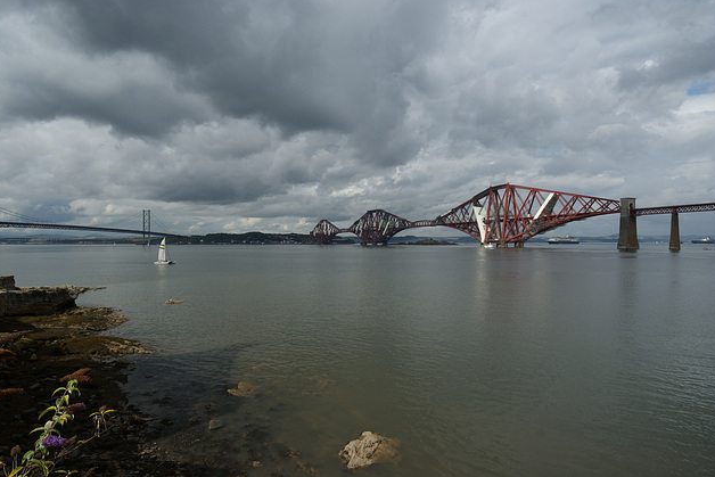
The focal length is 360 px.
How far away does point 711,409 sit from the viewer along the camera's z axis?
967cm

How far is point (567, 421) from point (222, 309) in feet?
71.0

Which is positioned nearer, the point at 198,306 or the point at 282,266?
the point at 198,306

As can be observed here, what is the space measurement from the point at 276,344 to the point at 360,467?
965 cm

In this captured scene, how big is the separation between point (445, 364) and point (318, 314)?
36.3 feet

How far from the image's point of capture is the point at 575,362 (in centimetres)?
1332

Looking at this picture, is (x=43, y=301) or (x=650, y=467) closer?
(x=650, y=467)

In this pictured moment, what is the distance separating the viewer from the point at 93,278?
47134mm

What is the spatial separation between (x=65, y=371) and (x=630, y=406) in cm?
1641

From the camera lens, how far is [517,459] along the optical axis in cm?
746

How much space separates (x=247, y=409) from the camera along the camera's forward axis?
9.59 meters

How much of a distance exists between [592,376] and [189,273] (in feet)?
178

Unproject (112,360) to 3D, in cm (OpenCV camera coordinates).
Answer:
(-912, 455, 1343)

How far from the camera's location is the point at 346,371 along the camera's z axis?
1265cm

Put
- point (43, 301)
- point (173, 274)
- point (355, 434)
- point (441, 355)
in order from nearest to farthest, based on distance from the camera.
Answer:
point (355, 434)
point (441, 355)
point (43, 301)
point (173, 274)

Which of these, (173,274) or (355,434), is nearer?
(355,434)

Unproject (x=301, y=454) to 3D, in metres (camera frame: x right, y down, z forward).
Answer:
(-1.17, 4.51, 7.52)

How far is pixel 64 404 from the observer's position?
28.8ft

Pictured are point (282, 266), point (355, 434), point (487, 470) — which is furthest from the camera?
point (282, 266)

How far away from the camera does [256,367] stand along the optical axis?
1308cm

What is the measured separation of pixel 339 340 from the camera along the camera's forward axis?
1662 cm

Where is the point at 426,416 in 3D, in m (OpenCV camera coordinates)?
(1.77, 4.58, 9.32)

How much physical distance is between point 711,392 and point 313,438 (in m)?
11.8
